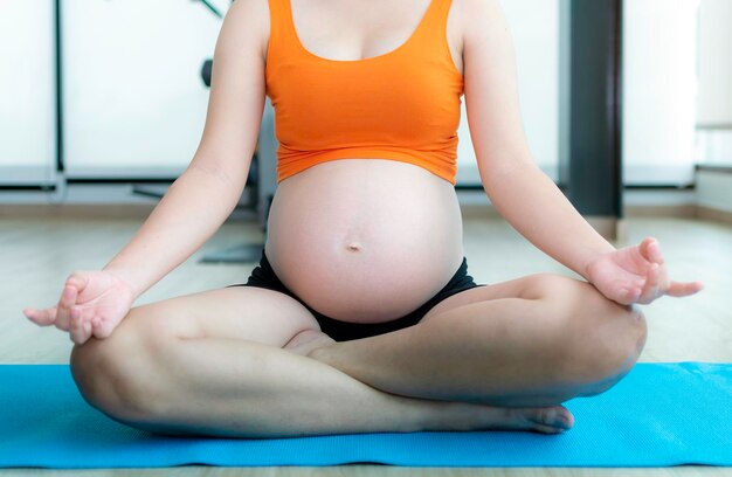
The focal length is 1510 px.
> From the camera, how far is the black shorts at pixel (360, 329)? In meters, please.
2.240 m
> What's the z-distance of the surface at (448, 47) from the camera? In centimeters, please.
224.3 cm
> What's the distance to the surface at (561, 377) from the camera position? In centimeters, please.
198.1 cm
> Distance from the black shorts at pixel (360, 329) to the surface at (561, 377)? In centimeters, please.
37.4 cm
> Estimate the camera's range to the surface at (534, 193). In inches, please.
83.5 in
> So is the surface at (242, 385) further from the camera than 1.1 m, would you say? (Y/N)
Y
